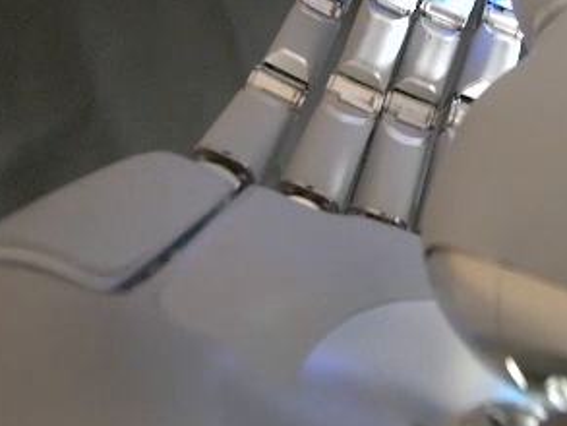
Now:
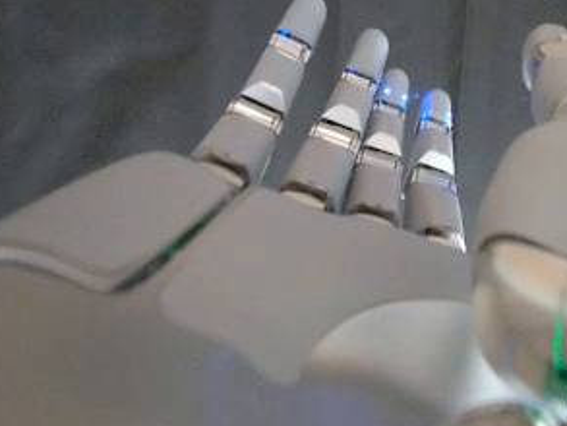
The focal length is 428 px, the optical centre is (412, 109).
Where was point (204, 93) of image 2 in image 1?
[117, 150]
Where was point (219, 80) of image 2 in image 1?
[127, 131]
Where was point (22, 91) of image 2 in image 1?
out of view
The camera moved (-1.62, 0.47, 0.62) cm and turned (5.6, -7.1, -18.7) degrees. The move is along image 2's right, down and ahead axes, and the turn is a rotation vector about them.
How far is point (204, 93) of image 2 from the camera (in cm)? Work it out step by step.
Match in image 1: (117, 150)
Lens distortion: small
With the camera's turn undone = (117, 150) rotated by (-5.6, 7.1, 18.7) degrees = (184, 105)
Shift in x = 184 − 204 = -20 px
Pixels from centre = 184 − 412 = -228 px
Depth = (focal length × move right − pixels from centre × move ahead) ÷ shift = (428 × (-1.62) − (-228) × 0.62) ÷ (-20) = (-693.36 − (-141.36)) ÷ (-20) = -552 ÷ (-20) = 27.6 cm
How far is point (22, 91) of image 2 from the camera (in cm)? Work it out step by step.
Match in image 1: out of view, so can't triangulate
Estimated depth ≈ 24.9 cm
